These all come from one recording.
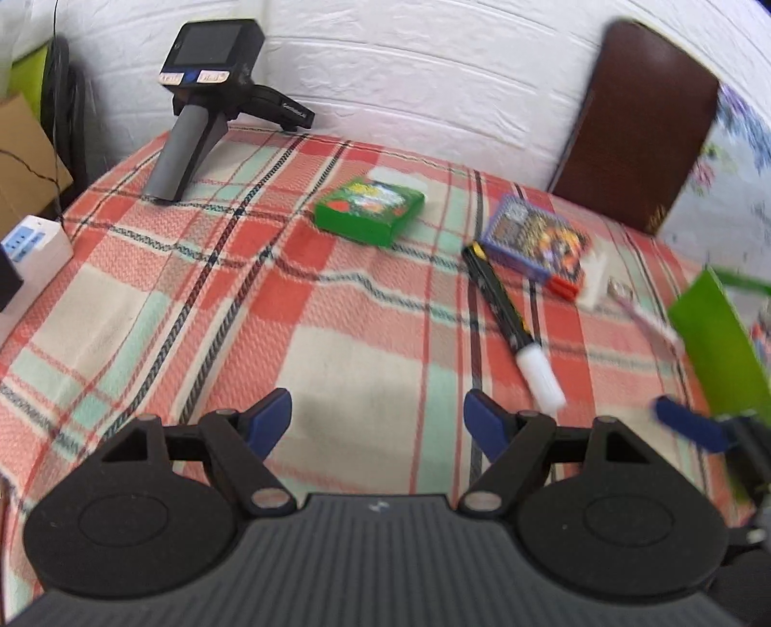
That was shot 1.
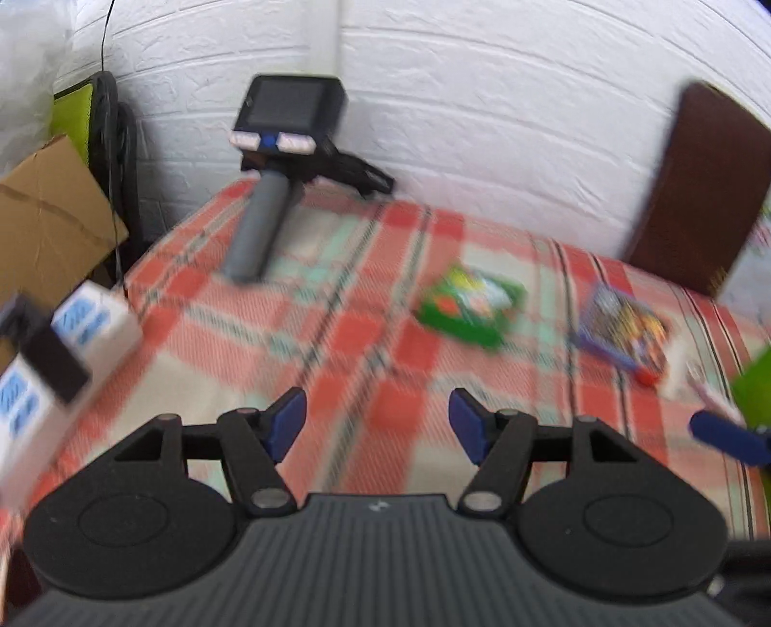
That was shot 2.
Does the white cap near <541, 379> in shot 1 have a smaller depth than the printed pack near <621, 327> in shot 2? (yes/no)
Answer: yes
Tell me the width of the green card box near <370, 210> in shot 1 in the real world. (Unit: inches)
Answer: 2.7
